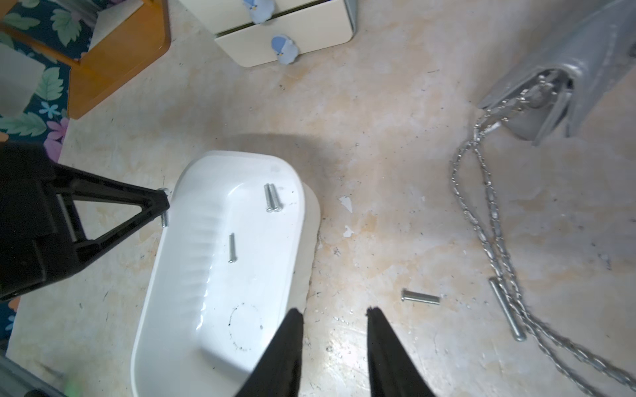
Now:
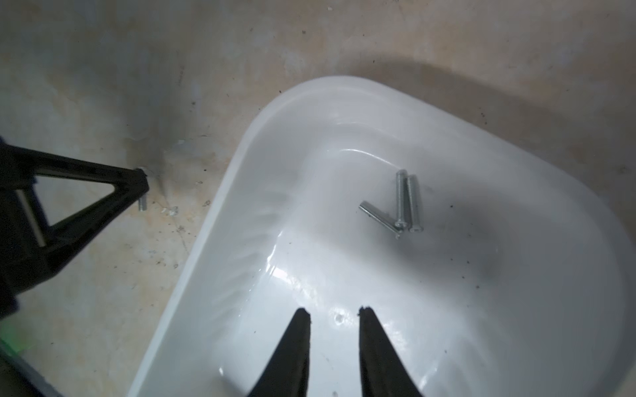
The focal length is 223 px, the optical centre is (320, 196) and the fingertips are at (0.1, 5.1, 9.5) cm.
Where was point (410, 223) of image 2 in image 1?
[273, 207]
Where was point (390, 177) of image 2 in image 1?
[262, 189]
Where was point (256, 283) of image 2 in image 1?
[210, 278]
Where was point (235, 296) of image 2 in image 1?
[199, 286]
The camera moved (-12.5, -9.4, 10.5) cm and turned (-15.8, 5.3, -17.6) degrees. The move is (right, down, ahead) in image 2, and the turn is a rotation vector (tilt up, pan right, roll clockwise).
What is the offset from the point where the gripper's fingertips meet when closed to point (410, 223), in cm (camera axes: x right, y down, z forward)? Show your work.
Match in image 1: (273, 207)
Lens distortion: small
Without the rotation = (273, 207) rotated by (15.8, -5.3, 17.6) degrees = (258, 126)
Shift in x = 258 - 410 = -152 px
Pixels from centre = 258 - 320 = -62 px
Depth = (focal length * move right - pixels from centre * move ahead) / shift = (223 * (-12.5) - (-62) * 10.5) / (-152) = (-2787.5 - (-651)) / (-152) = -2136.5 / (-152) = 14.1 cm
Right of the camera = (x - centre x) * depth / focal length = (410 - 320) * 14.1 / 223 = 5.7 cm
Down from the camera = (y - centre y) * depth / focal length = (223 - 196) * 14.1 / 223 = 1.7 cm
From the fingertips = (right, down, depth) - fingertips = (5.7, 1.7, 14.1) - (0.1, 5.1, 9.5) = (5.6, -3.4, 4.6) cm
Between the fingers? no
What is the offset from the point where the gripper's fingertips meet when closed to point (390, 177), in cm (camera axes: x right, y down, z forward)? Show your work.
Match in image 1: (262, 189)
Lens distortion: small
Without the rotation = (262, 189) rotated by (15.8, -5.3, 17.6) degrees = (251, 102)
Shift in x = 251 - 390 = -139 px
Pixels from centre = 251 - 320 = -69 px
Depth = (focal length * move right - pixels from centre * move ahead) / shift = (223 * (-12.5) - (-69) * 10.5) / (-139) = (-2787.5 - (-724.5)) / (-139) = -2063 / (-139) = 14.8 cm
Right of the camera = (x - centre x) * depth / focal length = (390 - 320) * 14.8 / 223 = 4.6 cm
Down from the camera = (y - centre y) * depth / focal length = (177 - 196) * 14.8 / 223 = -1.3 cm
From the fingertips = (right, down, depth) - fingertips = (4.6, -1.3, 14.8) - (0.1, 5.1, 9.5) = (4.5, -6.4, 5.3) cm
Between the fingers? no
